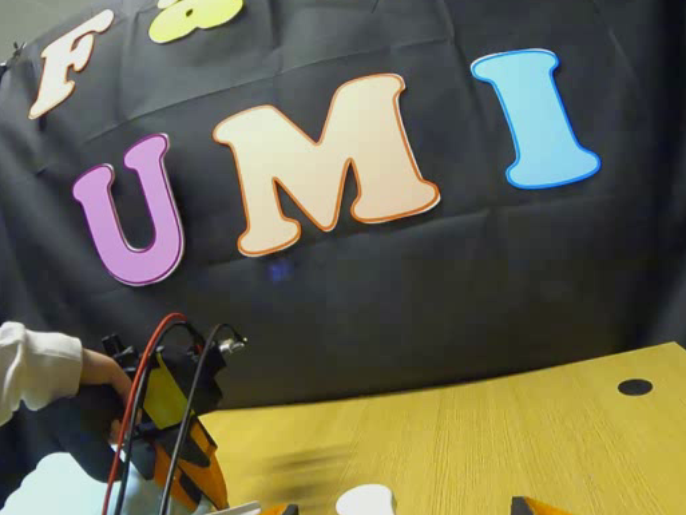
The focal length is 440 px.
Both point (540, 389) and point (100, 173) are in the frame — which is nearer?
point (540, 389)

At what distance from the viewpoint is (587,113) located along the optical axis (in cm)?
62.0

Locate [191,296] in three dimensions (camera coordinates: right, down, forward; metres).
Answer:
(-0.295, 0.076, 0.796)

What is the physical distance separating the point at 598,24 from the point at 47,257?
1310 mm

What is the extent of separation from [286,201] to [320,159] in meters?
0.10

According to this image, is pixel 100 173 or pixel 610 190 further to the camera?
pixel 100 173

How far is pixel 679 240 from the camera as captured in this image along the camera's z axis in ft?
1.96

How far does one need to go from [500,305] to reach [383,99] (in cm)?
45.2

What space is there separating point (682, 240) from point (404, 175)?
52.1cm

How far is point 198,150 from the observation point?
772mm

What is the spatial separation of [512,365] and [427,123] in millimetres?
501

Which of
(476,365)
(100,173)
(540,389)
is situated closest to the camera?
(540,389)

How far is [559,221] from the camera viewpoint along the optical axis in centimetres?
64.6

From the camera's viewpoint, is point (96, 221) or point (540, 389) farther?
point (96, 221)

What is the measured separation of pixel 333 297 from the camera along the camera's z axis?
2.433 ft

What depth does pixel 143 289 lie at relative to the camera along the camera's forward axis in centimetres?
81.3

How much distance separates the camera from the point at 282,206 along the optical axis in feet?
2.44

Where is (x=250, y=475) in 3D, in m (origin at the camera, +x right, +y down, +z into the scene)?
(-0.153, 0.366, 0.564)

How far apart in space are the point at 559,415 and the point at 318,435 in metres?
0.39

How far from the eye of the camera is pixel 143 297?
0.81 metres

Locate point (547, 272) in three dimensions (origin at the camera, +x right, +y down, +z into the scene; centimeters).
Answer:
(34.0, 1.9, 65.9)

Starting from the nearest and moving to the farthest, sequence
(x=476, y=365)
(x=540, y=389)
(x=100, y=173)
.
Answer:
(x=540, y=389)
(x=476, y=365)
(x=100, y=173)

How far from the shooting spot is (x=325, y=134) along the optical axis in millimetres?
724
